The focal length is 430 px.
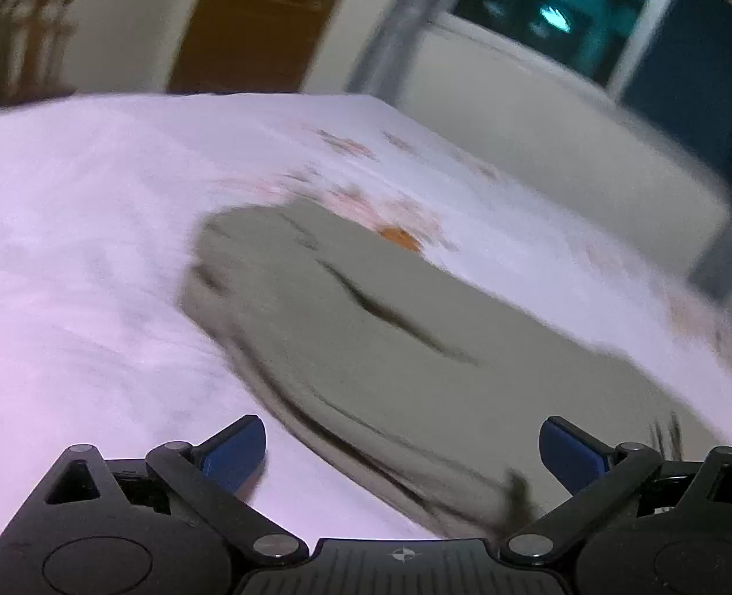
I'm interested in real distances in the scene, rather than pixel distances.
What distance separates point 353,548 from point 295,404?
0.121 metres

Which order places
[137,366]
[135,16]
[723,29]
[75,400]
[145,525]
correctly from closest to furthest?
[145,525] < [75,400] < [137,366] < [723,29] < [135,16]

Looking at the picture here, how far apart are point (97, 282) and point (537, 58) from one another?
1.848m

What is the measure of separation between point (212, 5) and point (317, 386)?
7.757 ft

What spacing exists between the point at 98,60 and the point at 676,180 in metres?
2.701

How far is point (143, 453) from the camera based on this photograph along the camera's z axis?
0.132 metres

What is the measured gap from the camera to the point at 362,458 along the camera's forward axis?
17.0 cm

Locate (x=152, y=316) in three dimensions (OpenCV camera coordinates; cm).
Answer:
(-10.6, 0.8, 19.6)

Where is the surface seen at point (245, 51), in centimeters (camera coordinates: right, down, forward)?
(-61.3, -120.4, 182.6)

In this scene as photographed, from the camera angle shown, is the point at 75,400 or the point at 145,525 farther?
the point at 75,400

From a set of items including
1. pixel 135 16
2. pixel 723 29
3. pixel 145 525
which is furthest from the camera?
pixel 135 16

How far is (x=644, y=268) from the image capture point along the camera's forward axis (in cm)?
92.4

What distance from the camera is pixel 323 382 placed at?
0.193 metres

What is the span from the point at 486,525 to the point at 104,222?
276 millimetres

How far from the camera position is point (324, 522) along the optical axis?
138mm

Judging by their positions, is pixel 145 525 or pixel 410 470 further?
pixel 410 470

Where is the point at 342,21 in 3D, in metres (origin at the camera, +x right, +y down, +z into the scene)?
(-0.131, -1.226, 1.644)

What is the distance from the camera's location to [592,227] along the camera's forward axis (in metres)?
1.064

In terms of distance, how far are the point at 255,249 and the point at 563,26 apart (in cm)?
189.2

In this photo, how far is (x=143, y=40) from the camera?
5.758 feet

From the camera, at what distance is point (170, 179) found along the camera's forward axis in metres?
0.334

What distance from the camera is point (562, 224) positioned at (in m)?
0.873

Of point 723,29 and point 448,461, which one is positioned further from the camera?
point 723,29
